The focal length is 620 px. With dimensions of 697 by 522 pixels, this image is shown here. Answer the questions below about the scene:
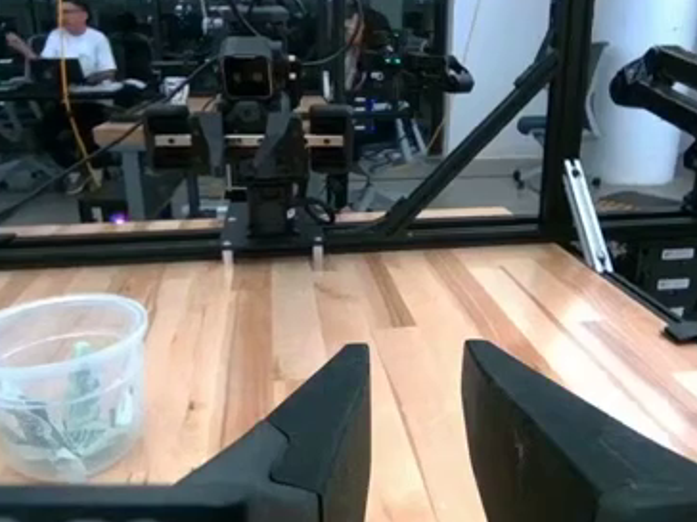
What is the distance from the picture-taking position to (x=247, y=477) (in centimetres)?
6.2

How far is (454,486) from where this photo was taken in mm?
360

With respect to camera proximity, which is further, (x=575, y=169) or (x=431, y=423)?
(x=575, y=169)

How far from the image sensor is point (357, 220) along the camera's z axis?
812 mm

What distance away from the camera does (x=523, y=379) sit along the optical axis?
0.088 meters

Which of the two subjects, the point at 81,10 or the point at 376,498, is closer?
the point at 376,498

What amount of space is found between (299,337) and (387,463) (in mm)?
194

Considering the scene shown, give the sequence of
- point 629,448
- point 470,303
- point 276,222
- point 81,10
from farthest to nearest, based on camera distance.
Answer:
point 81,10 → point 276,222 → point 470,303 → point 629,448

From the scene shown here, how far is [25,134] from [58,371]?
3.731m

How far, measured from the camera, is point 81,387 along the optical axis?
0.352m

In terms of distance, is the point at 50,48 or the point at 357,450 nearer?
the point at 357,450

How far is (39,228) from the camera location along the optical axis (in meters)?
0.843

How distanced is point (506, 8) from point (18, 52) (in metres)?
3.018

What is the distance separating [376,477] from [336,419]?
315 millimetres

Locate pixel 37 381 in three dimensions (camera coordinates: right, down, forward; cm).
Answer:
(-16.9, 6.6, 34.0)

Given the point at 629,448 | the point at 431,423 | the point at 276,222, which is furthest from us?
the point at 276,222

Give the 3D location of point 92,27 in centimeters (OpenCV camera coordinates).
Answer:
(-148.6, -136.0, 363.5)

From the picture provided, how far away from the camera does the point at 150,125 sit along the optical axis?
563 mm

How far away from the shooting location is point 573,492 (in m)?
0.063

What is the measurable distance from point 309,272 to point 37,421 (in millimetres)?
382

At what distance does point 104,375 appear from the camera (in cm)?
35.8

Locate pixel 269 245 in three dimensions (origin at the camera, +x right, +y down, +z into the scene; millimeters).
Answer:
(-93, -18, 734)

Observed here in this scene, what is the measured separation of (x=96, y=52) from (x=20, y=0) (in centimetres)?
76.6
